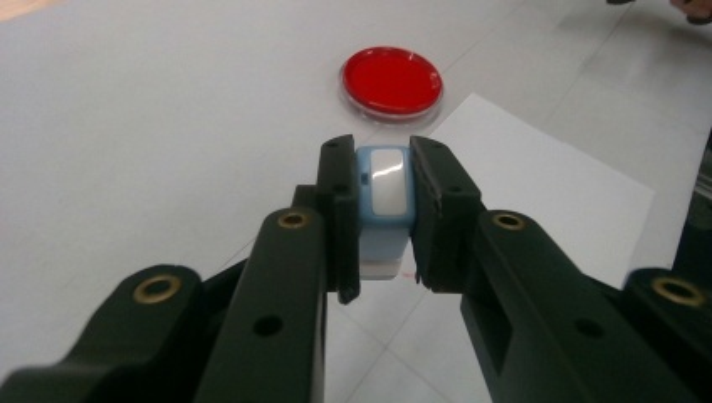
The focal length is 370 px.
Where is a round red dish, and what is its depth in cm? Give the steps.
Location: (392, 81)
Opposite edges: (343, 82), (440, 82)
Apparent size = 440 − 343 = 97 px
Physical size ≈ 7.4 cm
Depth = focal length × physical size / apparent size = 370 × 7.4 / 97 = 28.2 cm
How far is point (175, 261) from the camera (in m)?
0.192
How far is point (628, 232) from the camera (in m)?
0.232
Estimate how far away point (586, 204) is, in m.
0.242
